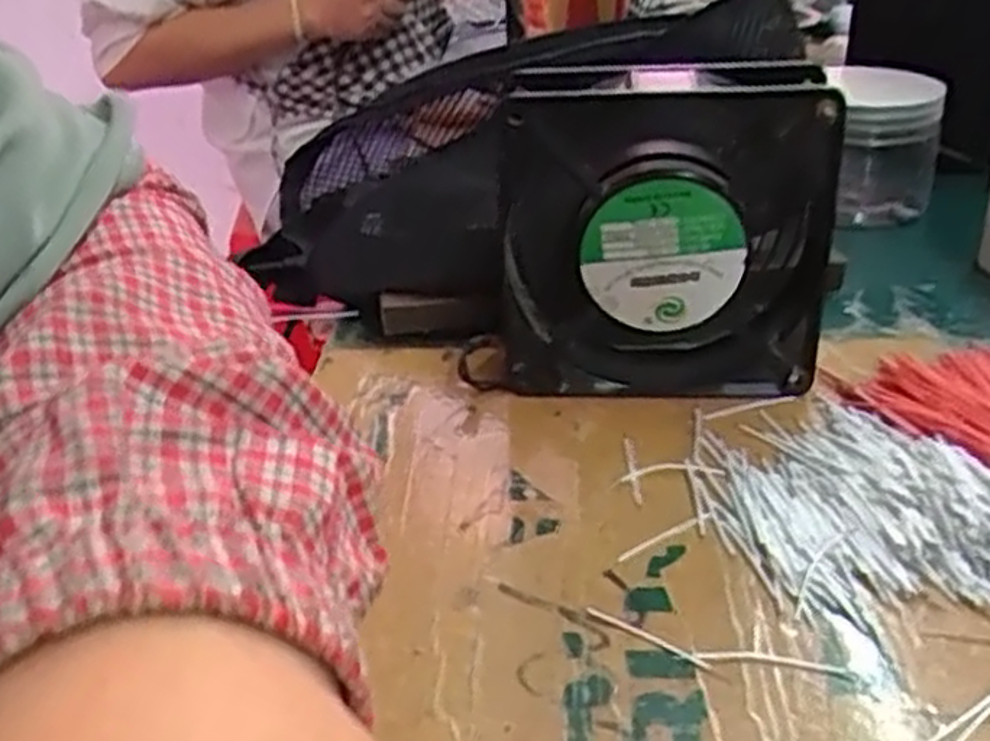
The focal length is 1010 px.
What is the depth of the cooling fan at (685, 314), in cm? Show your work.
Edges: (503, 240), (831, 240)
True size ~ 12.4 cm
Size in the image = 831 - 503 = 328 px
Distance from the camera = focal length * true size / size in the image = 1010 * 12.4 / 328 = 38.2 cm
